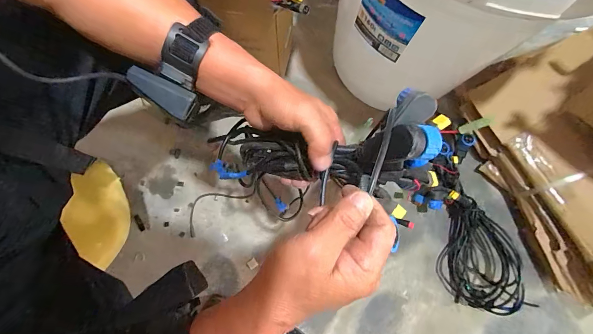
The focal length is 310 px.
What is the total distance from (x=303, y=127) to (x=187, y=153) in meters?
0.587

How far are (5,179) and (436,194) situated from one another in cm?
75.5

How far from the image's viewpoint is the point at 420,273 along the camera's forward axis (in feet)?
2.447

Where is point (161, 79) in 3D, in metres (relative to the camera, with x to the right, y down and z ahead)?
(-0.134, -0.087, 0.302)

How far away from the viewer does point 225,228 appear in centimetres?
76.7

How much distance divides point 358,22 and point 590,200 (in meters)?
0.602

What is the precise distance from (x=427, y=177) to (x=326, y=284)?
180 millimetres

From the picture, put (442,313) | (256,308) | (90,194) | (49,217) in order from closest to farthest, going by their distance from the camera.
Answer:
(256,308) → (49,217) → (90,194) → (442,313)

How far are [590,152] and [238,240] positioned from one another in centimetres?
78.4

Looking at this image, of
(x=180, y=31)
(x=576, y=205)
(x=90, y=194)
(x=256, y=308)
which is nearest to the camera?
(x=256, y=308)

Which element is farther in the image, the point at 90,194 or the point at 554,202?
the point at 554,202

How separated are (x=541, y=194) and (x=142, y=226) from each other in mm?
932

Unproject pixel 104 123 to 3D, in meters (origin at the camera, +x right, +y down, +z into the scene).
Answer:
(-0.505, -0.113, 0.804)

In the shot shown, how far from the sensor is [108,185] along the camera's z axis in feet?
1.809

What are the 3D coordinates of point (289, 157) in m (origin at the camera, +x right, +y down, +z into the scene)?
(-0.007, -0.010, 0.328)

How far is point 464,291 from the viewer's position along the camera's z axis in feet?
2.316

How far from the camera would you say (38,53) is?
0.357 metres

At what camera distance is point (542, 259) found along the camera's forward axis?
0.727 metres

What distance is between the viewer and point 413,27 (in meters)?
0.483

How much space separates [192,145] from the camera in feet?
2.605

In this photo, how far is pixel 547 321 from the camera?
71.9cm

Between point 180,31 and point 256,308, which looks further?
point 180,31

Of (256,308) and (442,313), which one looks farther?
(442,313)
